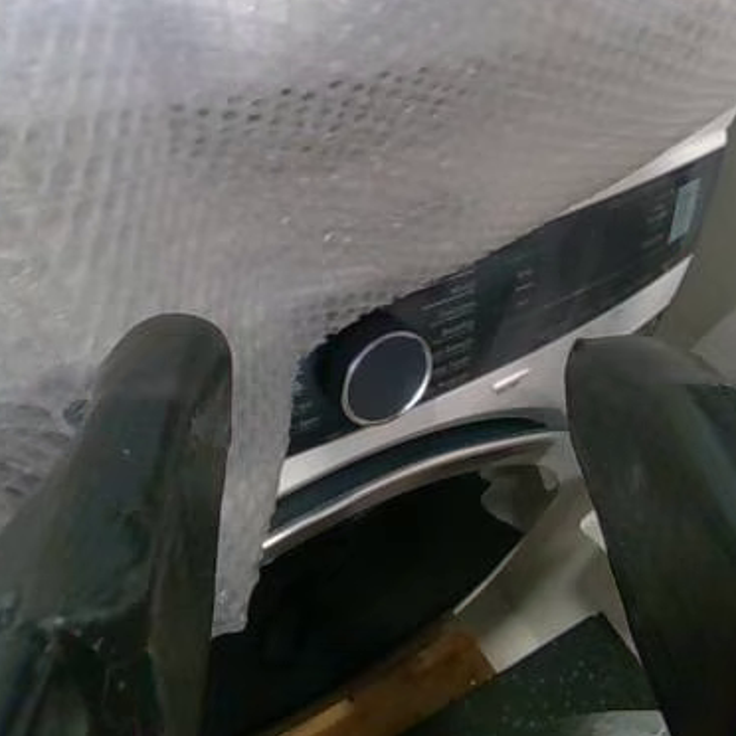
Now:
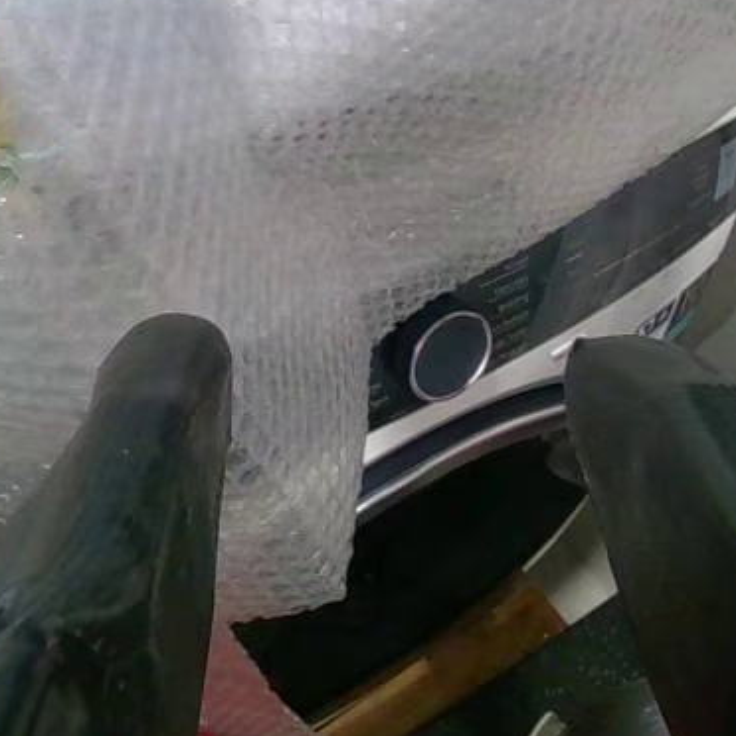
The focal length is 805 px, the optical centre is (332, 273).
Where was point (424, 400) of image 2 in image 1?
[356, 424]
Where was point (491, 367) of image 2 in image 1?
[429, 394]
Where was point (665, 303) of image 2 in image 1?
hidden
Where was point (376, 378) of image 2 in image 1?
[306, 396]
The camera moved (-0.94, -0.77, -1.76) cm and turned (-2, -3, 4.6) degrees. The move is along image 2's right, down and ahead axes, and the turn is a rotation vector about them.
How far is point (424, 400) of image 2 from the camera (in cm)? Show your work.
In image 1: (356, 424)
Lens distortion: small
With the camera's turn undone = (356, 424) rotated by (2, 3, -4.6) degrees = (409, 391)
Shift in x = 409 − 424 = -15 px
Pixels from centre = 409 − 332 = 77 px
Depth = (focal length × move right − pixels from centre × move ahead) / shift = (805 × (-0.94) − 77 × (-1.76)) / (-15) = (-756.7 − (-135.52)) / (-15) = -621.18 / (-15) = 41.4 cm
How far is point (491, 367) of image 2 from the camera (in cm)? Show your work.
In image 1: (429, 394)
Lens distortion: small
With the camera's turn undone = (429, 394) rotated by (2, 3, -4.6) degrees = (480, 356)
Shift in x = 480 − 491 = -11 px
Pixels from centre = 480 − 332 = 148 px
Depth = (focal length × move right − pixels from centre × move ahead) / shift = (805 × (-0.94) − 148 × (-1.76)) / (-11) = (-756.7 − (-260.48)) / (-11) = -496.22 / (-11) = 45.1 cm
